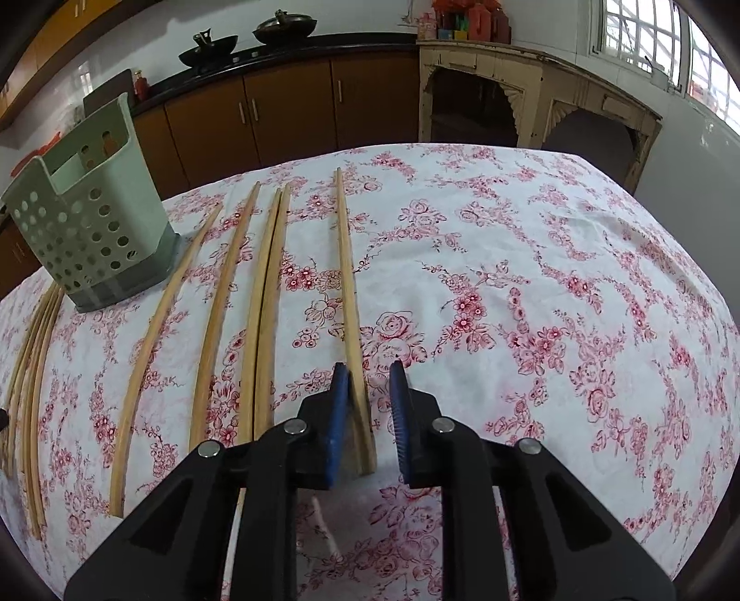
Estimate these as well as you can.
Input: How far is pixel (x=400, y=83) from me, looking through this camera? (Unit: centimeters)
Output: 103.7 centimeters
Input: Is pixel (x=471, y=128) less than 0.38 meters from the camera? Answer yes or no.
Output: No
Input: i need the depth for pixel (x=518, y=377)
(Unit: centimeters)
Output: 12.6 centimeters
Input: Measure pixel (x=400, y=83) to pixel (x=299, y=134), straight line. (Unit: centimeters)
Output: 53.1 centimeters
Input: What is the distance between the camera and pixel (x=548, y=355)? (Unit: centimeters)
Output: 13.3 centimeters
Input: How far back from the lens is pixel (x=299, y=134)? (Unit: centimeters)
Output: 112.5 centimeters
